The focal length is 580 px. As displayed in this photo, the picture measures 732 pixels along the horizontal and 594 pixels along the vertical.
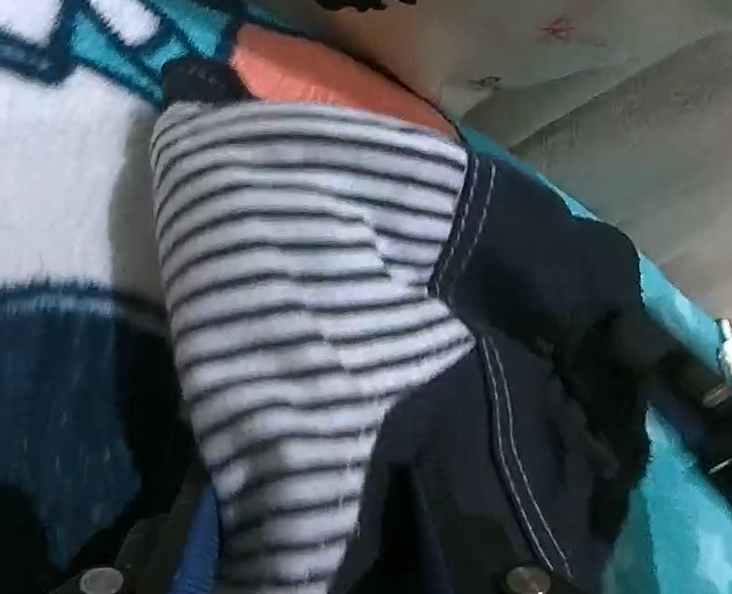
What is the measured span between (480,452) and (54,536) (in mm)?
98

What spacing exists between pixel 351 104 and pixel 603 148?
0.697 feet

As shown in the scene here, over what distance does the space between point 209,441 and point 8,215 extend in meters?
0.080

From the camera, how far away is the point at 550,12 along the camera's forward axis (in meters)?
0.211

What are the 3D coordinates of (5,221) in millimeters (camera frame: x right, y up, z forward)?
(-90, 20, 125)

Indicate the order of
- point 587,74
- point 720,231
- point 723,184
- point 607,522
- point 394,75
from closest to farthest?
point 607,522 < point 394,75 < point 587,74 < point 723,184 < point 720,231

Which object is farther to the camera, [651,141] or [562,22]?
[651,141]

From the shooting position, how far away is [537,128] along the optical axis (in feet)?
1.161

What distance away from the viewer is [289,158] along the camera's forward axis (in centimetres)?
12.9

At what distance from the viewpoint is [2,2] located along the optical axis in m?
0.148

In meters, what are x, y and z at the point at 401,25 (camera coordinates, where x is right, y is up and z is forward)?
(0.017, 0.114, 0.225)

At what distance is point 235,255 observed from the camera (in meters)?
0.117

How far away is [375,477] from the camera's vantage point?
0.112 meters

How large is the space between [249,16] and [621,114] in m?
0.253

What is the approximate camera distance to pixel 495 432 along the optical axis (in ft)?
0.445

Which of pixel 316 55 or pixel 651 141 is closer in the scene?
pixel 316 55

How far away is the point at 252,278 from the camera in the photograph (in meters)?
0.115

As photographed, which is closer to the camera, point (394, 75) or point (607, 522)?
point (607, 522)

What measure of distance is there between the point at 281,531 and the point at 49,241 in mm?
93

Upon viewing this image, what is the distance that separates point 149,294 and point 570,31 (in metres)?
0.202

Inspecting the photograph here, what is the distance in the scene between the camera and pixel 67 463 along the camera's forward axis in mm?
112

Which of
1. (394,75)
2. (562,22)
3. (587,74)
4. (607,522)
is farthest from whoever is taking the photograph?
(587,74)

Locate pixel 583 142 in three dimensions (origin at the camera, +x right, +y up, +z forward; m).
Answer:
(0.150, 0.106, 0.370)
